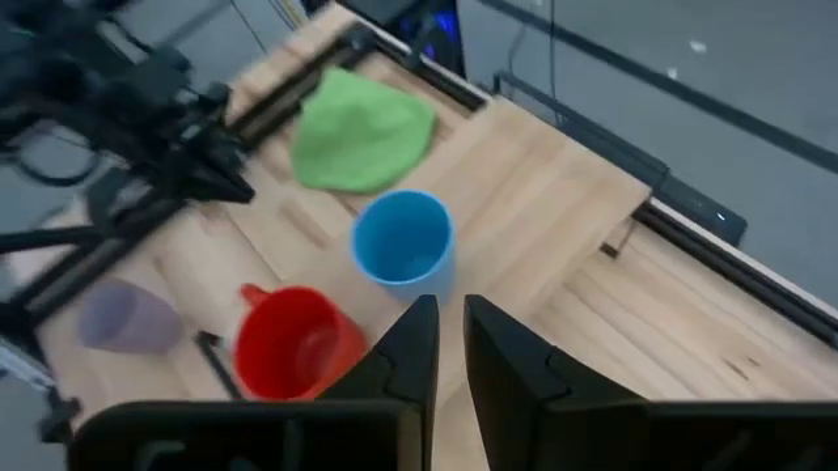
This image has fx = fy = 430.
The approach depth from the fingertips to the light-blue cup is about 24.1 cm.
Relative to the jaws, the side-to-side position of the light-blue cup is 2.2 cm left.
